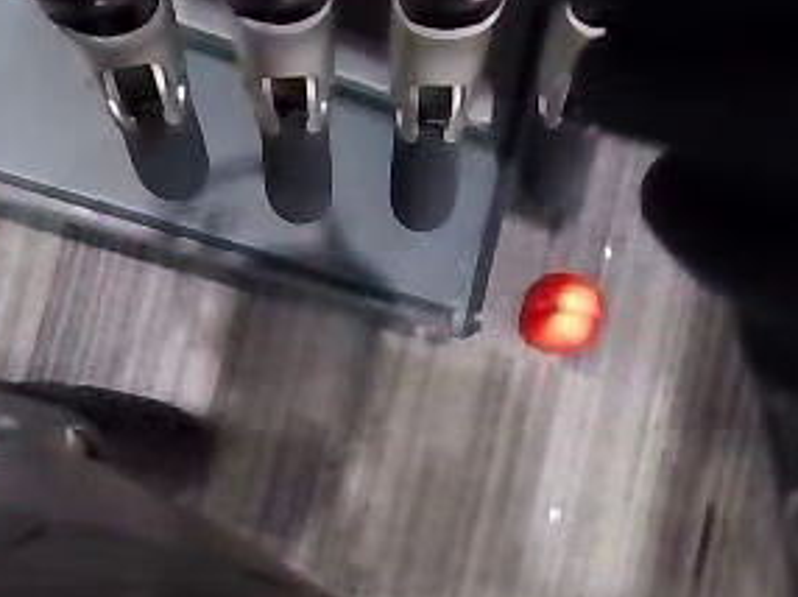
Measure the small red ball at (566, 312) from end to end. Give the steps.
Real span ~ 5.3 cm
Edge pixels: (520, 312), (604, 312)
Span in pixels = 604 - 520 = 84 px
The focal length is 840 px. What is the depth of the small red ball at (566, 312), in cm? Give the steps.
Distance = focal length * real span / span in pixels = 840 * 5.3 / 84 = 53.0 cm
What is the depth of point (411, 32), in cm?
13.3
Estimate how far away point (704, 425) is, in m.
0.605
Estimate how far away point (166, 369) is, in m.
0.530
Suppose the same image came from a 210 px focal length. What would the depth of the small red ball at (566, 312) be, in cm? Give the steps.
Distance = focal length * real span / span in pixels = 210 * 5.3 / 84 = 13.2 cm
